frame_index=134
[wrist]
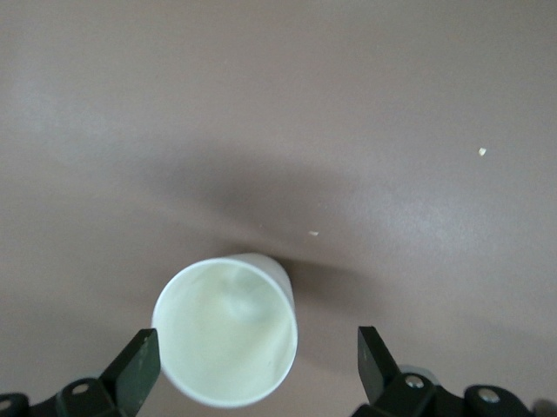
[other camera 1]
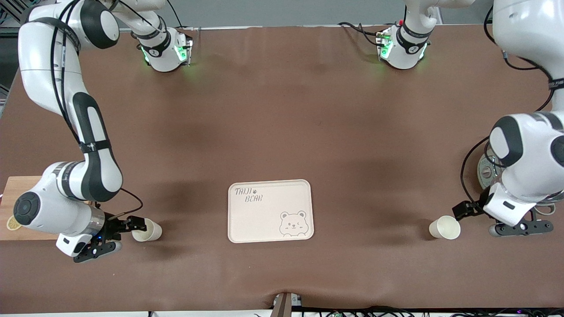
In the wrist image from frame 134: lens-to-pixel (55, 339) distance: 27.6 centimetres
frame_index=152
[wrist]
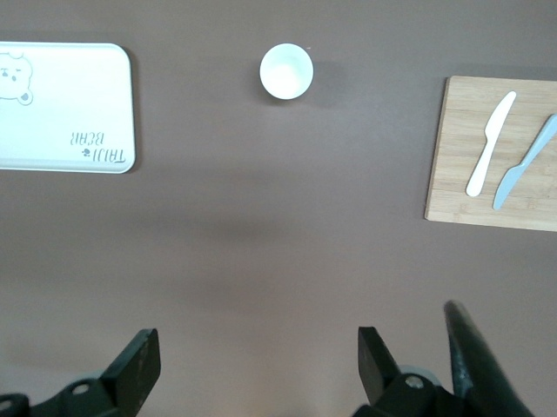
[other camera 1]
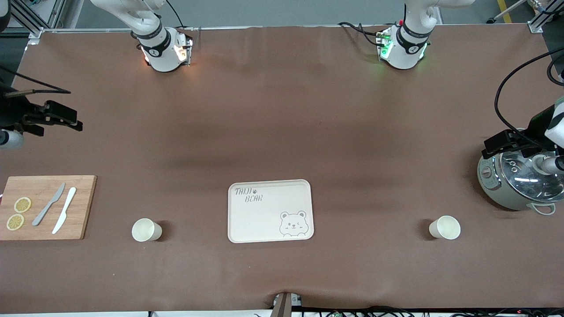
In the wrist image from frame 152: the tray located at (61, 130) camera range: 60.9 centimetres
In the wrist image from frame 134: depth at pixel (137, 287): 26.5 centimetres
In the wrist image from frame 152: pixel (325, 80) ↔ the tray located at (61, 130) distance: 48.4 centimetres
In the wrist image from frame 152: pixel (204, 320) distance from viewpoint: 66.8 centimetres
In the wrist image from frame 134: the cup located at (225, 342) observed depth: 21.8 centimetres
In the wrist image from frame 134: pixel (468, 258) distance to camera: 23.0 centimetres
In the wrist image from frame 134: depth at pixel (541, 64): 22.0 centimetres
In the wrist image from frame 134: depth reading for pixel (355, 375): 24.3 centimetres
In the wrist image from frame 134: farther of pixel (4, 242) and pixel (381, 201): pixel (4, 242)
